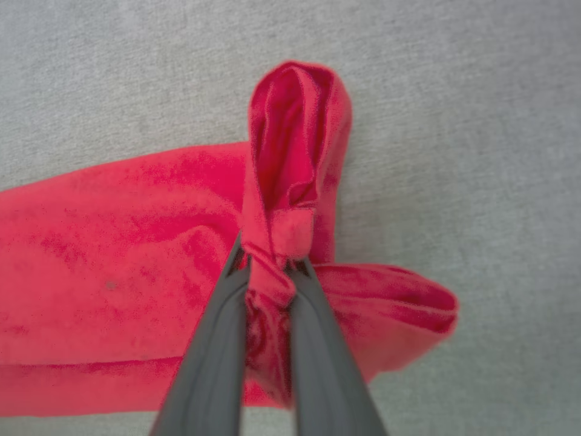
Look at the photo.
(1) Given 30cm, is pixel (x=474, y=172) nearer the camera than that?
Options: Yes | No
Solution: Yes
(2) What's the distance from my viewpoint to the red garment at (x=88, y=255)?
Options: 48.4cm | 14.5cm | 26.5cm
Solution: 14.5cm
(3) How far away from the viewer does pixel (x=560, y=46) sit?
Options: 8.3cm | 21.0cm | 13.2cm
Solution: 13.2cm
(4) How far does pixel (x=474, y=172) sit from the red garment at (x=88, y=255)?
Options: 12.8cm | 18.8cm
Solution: 18.8cm
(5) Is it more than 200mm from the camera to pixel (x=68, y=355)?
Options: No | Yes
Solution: No
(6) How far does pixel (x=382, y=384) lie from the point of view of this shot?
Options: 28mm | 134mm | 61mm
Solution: 134mm
